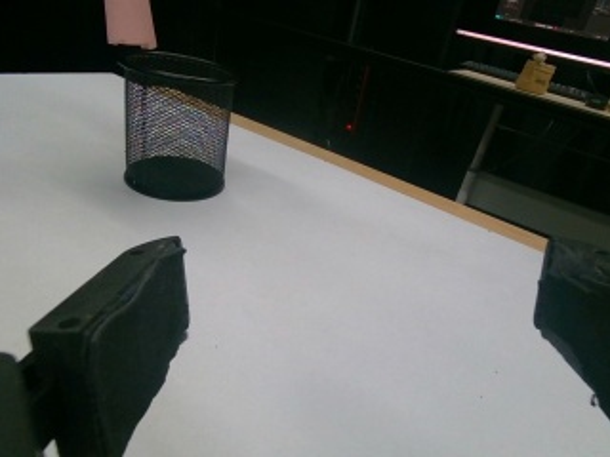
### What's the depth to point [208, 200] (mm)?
352

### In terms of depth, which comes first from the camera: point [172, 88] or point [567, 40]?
point [172, 88]

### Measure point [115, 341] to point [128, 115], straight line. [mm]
296

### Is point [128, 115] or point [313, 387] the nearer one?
point [313, 387]

